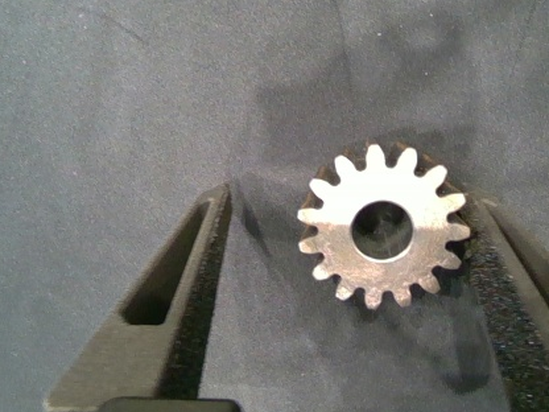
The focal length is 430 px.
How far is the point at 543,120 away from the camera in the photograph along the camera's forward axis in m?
0.114

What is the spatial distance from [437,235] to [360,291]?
3.6 centimetres

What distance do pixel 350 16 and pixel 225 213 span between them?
0.209 ft

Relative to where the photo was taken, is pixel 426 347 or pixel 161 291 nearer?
pixel 161 291

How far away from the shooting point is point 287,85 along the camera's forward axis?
12.4cm

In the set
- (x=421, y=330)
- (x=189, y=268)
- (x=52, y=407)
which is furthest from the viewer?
(x=421, y=330)

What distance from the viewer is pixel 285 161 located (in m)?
0.129

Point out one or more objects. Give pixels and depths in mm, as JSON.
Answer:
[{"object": "smaller gear", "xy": [382, 225], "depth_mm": 119}]

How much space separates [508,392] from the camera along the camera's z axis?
84 millimetres

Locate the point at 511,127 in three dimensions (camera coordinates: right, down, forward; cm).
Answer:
(6.7, -2.2, 11.6)

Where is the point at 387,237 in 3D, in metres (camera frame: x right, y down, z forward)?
(0.032, 0.009, 0.119)

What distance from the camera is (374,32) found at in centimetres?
11.7

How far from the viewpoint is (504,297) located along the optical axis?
0.087 metres

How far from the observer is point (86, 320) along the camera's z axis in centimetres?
15.3

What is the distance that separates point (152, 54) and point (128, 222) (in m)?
0.053

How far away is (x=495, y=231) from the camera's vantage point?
9.7 cm

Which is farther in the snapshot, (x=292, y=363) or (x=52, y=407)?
(x=292, y=363)

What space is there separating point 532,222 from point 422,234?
0.130ft
